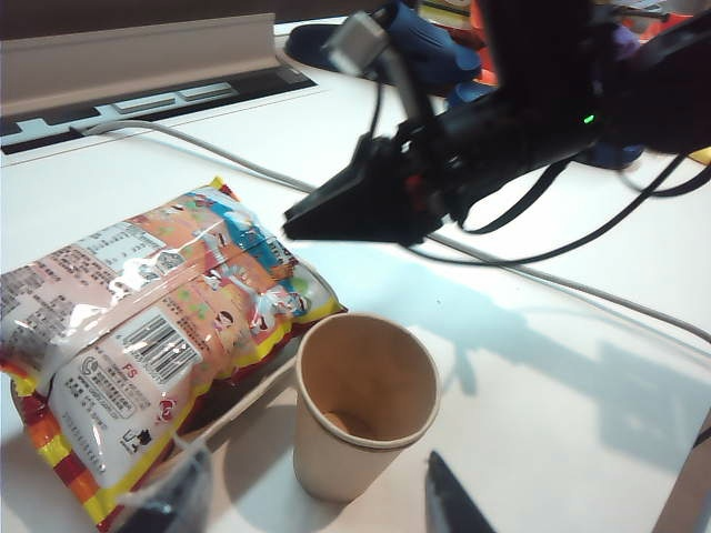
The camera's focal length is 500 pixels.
Q1. Looking at this photo, is the bag @ x=146, y=334 or the cup @ x=366, y=405 farther from where the picture was taken? Answer in a sentence.
A1. The cup sits farther back.

Q2. Give the depth of the spot at x=290, y=395 relative to the camera. Answer in cm. Answer in a sentence.
A2. The depth is 34.6 centimetres.

Q3. Determine the distance from the cup @ x=366, y=405 to the bag @ x=146, y=334. Answer in cm. Answer in a sentence.
A3. It comes to 14.0 centimetres.

Q4. Which is further off, the spot at x=494, y=359 or the spot at x=689, y=128? Tell me briefly.
A4. Looks like the spot at x=494, y=359.

Q5. Can you tell how far the spot at x=390, y=162 is from the camera, in cm? Answer in a sentence.
A5. The depth is 28.3 centimetres.

Q6. From the spot at x=426, y=451, how far is the spot at x=117, y=402, in cm? Tell me briefly.
A6. 19.9 centimetres

